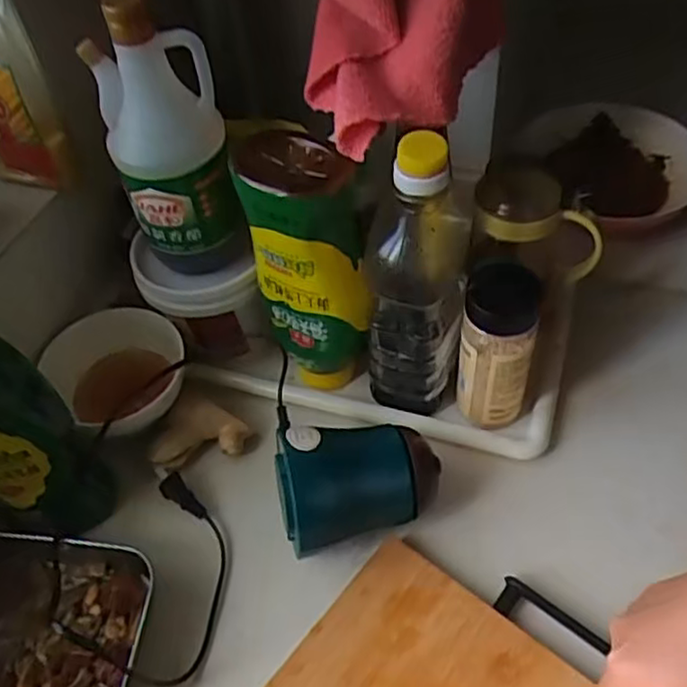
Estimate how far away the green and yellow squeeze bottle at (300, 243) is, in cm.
56.4
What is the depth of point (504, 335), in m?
0.540
